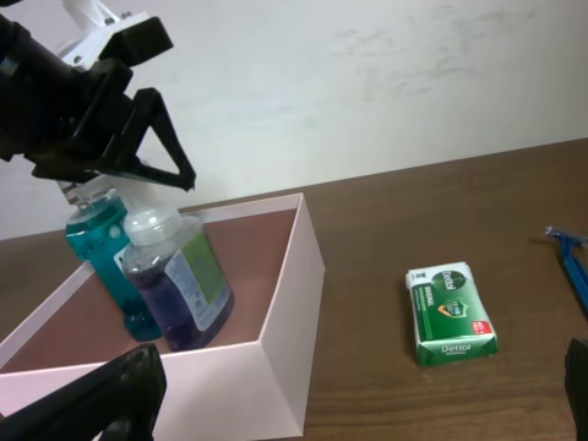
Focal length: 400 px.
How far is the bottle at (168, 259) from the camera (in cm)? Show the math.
Actual span ≈ 7.0 cm
Endpoints: (128, 277), (207, 242)
Span in the image = sqrt((207 - 128)^2 + (277 - 242)^2) = 86 px
Distance from the camera = focal length * actual span / span in the image = 400 * 7.0 / 86 = 32.6 cm
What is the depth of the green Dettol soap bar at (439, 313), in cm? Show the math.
Actual span ≈ 5.3 cm
Endpoints: (414, 318), (483, 307)
Span in the image = sqrt((483 - 414)^2 + (318 - 307)^2) = 70 px
Distance from the camera = focal length * actual span / span in the image = 400 * 5.3 / 70 = 30.3 cm
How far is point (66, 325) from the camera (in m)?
0.313
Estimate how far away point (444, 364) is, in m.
0.294
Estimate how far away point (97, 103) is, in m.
0.240
